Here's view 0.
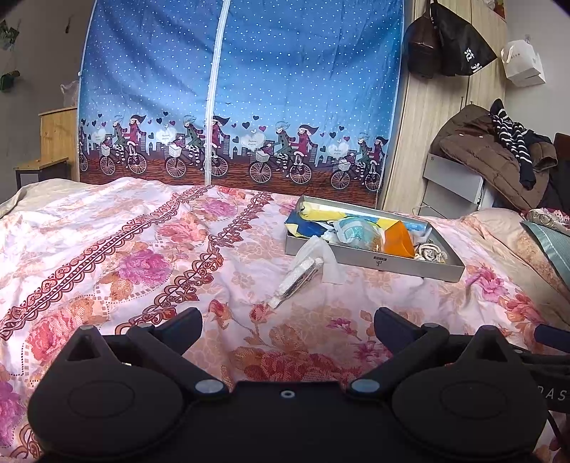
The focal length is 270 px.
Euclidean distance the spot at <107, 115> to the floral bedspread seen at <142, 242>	104.3 centimetres.
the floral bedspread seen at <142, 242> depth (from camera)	40.9 centimetres.
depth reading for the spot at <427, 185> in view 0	123.8 centimetres.
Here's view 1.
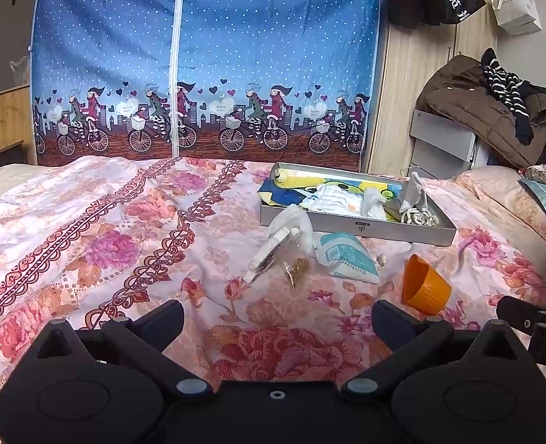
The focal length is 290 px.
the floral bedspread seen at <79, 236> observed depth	37.7 centimetres.
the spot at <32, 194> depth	48.9 centimetres.
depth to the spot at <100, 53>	89.8 centimetres.
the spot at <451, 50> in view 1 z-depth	104.5 centimetres.
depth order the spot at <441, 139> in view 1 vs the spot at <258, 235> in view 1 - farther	The spot at <441, 139> in view 1.
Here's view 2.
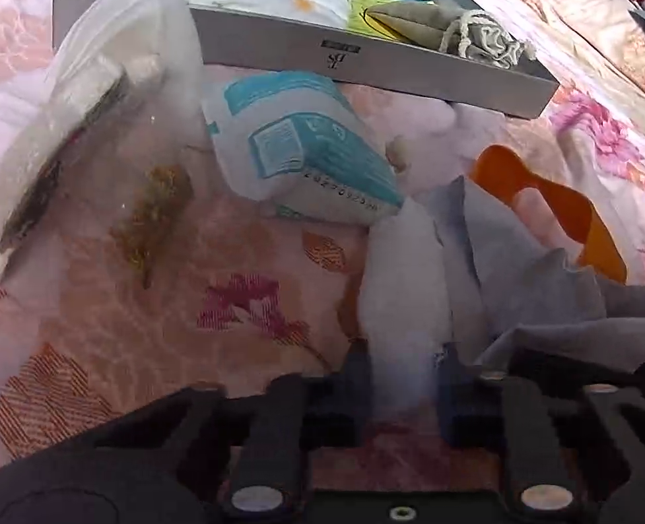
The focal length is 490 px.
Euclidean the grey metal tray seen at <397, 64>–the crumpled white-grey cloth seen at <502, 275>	17.5 centimetres.
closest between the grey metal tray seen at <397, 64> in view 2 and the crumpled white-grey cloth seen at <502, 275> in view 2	The crumpled white-grey cloth.
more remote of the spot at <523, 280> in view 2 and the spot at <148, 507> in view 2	The spot at <523, 280> in view 2.
